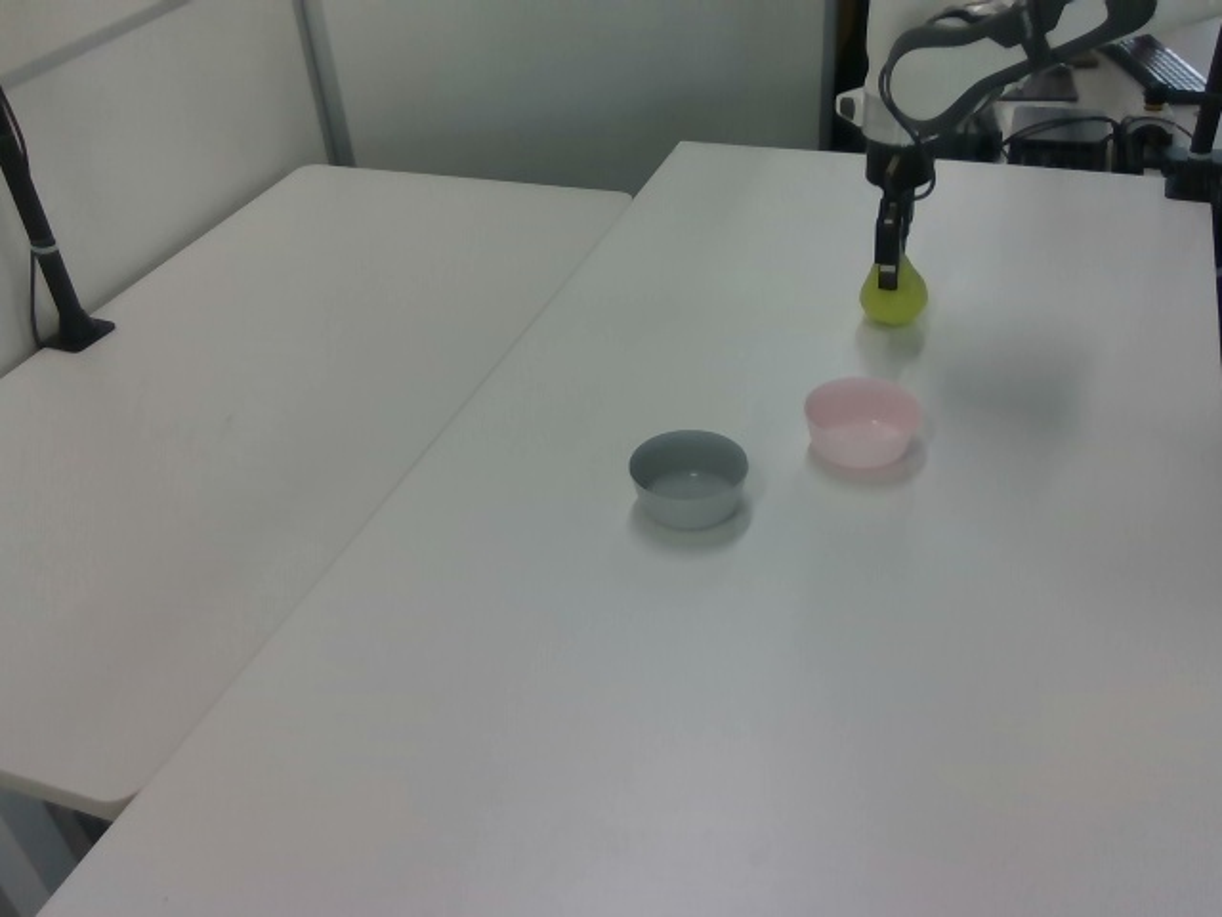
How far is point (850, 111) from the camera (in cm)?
129.6
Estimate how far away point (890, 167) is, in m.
1.271
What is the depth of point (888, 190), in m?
1.286
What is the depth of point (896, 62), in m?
1.106
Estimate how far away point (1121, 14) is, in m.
0.973
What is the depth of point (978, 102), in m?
1.087
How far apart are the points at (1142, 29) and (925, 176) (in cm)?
31.8
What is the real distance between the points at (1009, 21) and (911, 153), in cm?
23.8
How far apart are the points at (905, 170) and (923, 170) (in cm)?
2.1
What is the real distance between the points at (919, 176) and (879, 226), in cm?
6.8
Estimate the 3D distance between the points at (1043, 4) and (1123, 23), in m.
0.069
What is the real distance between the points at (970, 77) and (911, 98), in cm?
5.8
